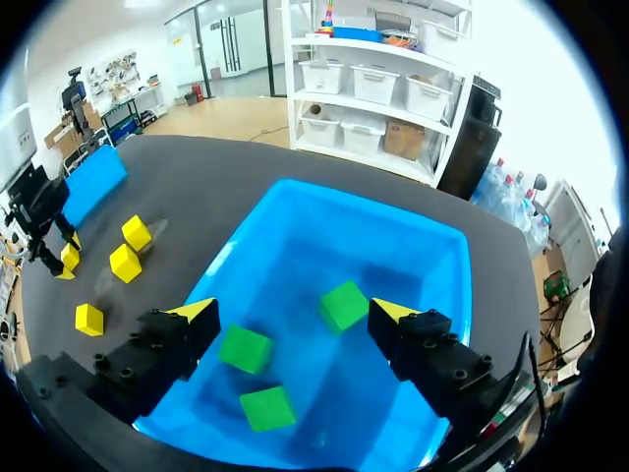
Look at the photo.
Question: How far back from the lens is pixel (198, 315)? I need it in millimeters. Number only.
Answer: 80

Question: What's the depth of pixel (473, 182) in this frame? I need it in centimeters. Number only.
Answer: 109.4

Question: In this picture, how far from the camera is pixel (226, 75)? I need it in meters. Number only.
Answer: 2.731

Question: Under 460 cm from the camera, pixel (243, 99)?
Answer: yes

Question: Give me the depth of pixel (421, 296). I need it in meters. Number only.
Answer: 0.165

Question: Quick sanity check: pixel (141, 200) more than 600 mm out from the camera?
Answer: no

